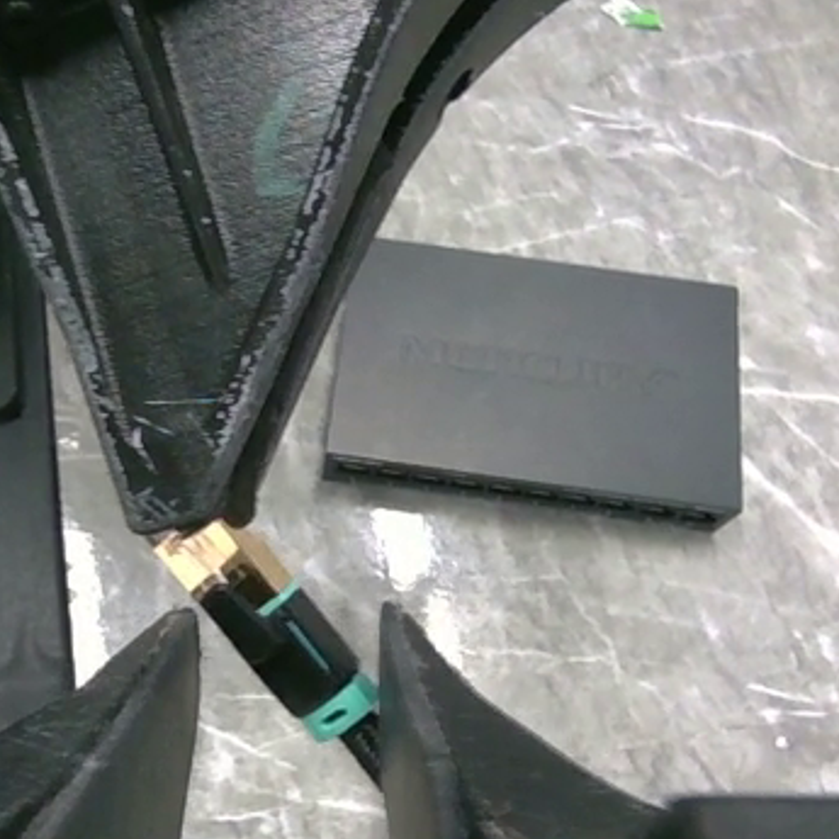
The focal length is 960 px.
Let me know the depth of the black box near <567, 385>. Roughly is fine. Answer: About 37 centimeters.
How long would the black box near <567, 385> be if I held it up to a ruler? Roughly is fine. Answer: Best guess, 16 centimeters.
